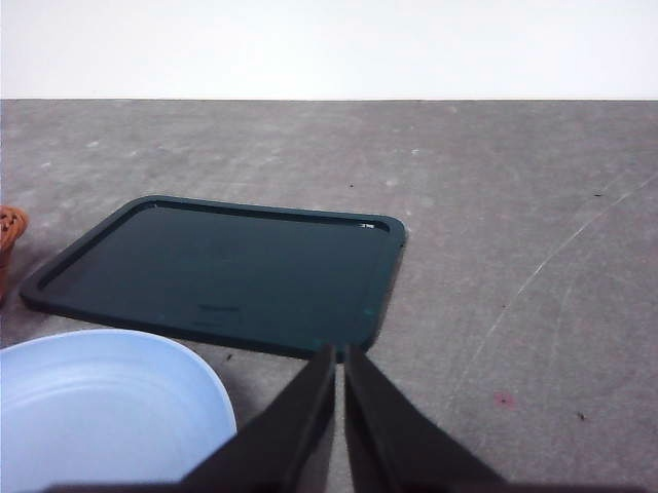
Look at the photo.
The estimated depth of the plate at <104, 410> from the camera is 26 centimetres.
The black tray at <222, 272> has a depth from the camera of 35 centimetres.
From where the picture was taken, the spot at pixel <283, 461> is about 7 centimetres away.
Judging by eye, the spot at pixel <191, 116> is 70 centimetres from the camera.
In camera coordinates, the spot at pixel <58, 278> has a depth of 36 centimetres.
The camera is separated from the spot at pixel <36, 292> by 34 centimetres.
